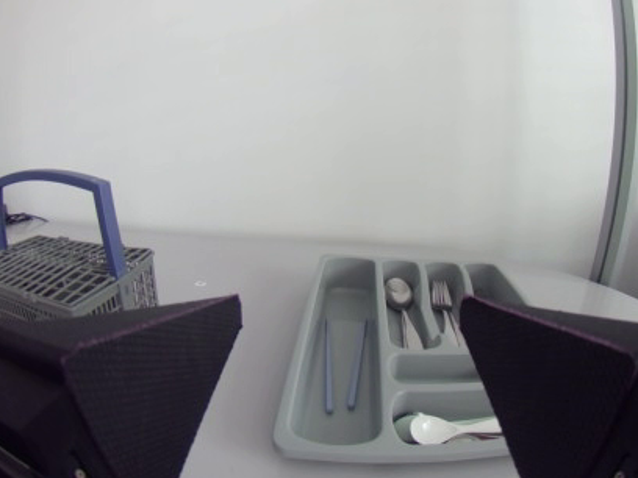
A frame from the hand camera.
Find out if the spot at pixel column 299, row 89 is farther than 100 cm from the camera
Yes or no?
No

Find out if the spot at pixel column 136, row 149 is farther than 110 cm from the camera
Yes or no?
No

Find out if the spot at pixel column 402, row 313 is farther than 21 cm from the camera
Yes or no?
Yes

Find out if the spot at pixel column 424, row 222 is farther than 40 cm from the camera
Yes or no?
Yes

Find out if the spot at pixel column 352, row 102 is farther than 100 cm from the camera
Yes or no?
No

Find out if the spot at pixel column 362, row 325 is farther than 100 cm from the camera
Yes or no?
No

